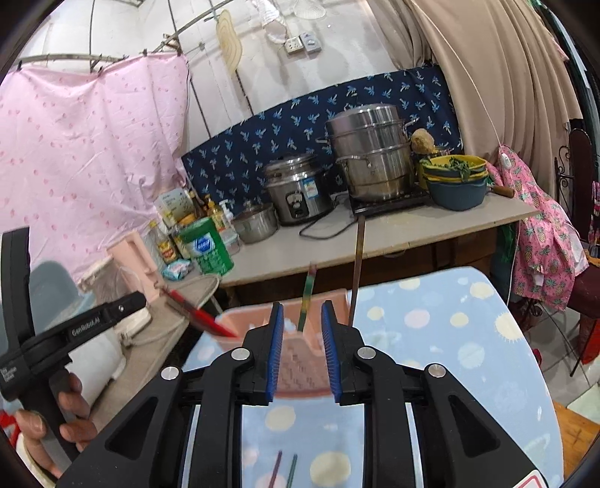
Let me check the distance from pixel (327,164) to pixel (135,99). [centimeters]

About 103.7 centimeters.

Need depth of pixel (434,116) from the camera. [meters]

I'd say 0.777 meters.

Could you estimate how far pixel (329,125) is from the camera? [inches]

28.0 inches, roughly.

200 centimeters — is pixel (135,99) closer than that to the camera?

Yes

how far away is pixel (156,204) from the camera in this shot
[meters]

Depth: 0.988 meters.

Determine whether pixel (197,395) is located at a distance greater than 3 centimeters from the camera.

Yes

